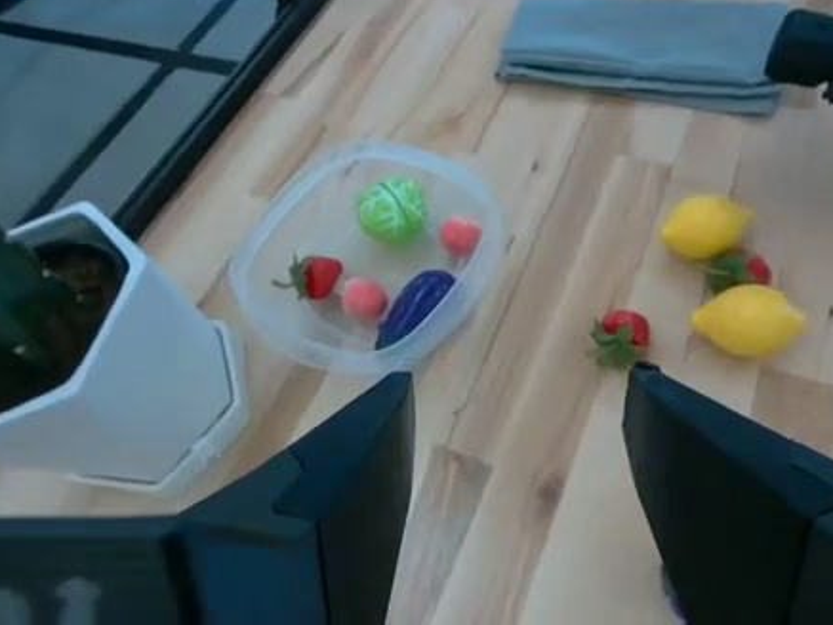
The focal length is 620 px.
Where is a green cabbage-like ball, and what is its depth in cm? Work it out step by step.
Position in the image: (389, 202)
Edge pixels: (359, 211), (426, 211)
Size in pixels = 426 − 359 = 67 px
True size ≈ 4.7 cm
Depth = focal length × true size ÷ size in pixels = 620 × 4.7 ÷ 67 = 43.5 cm
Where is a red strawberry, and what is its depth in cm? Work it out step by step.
Position in the image: (313, 273)
Edge pixels: (290, 265), (334, 287)
Size in pixels = √((334 − 290)² + (287 − 265)²) = 49 px
True size ≈ 3.5 cm
Depth = focal length × true size ÷ size in pixels = 620 × 3.5 ÷ 49 = 44.3 cm
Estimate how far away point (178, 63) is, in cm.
220.4
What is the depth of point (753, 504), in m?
0.066
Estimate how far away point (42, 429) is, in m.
0.297
